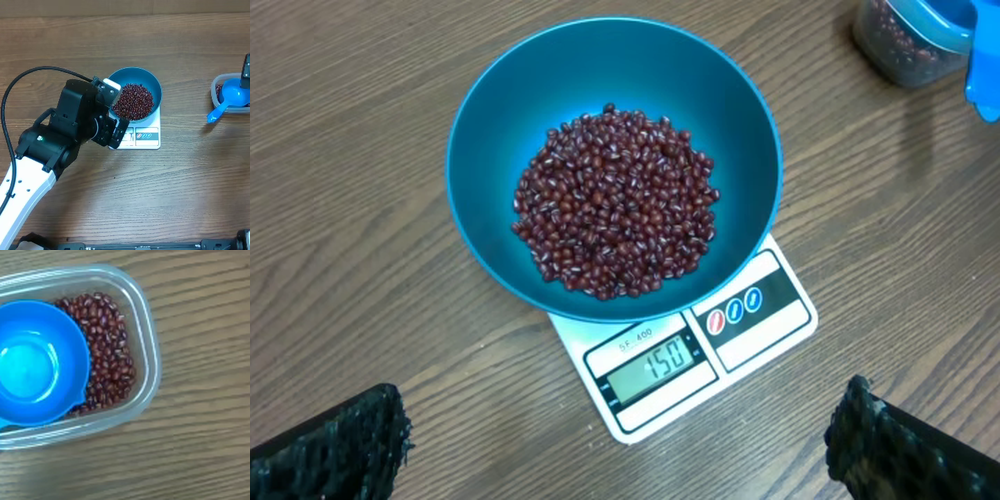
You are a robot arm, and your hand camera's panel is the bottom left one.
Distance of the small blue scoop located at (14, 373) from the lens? 32.3 centimetres
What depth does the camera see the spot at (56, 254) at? 39.2 centimetres
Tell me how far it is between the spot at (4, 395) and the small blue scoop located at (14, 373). 2.0 centimetres
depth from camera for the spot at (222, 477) 40.4 centimetres
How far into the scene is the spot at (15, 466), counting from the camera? 36.5 centimetres
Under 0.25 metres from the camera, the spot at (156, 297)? Nope
